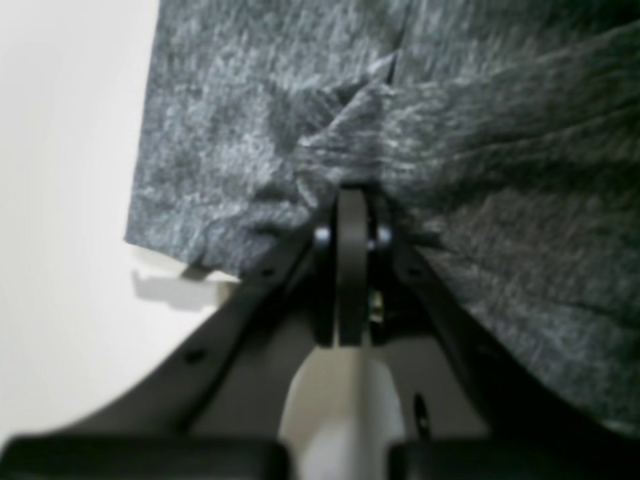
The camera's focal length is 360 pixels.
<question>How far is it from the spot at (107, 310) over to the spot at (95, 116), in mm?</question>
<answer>Just about 85 millimeters.</answer>
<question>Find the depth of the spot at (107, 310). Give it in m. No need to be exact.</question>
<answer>That's 0.17 meters.</answer>
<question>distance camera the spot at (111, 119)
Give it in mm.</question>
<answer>I'd say 154 millimeters.</answer>
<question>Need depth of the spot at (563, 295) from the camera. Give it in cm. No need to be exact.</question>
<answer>About 12 centimeters.</answer>
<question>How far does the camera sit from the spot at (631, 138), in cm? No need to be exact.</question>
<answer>Its depth is about 10 centimeters.</answer>
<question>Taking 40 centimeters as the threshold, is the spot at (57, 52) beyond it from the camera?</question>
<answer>no</answer>
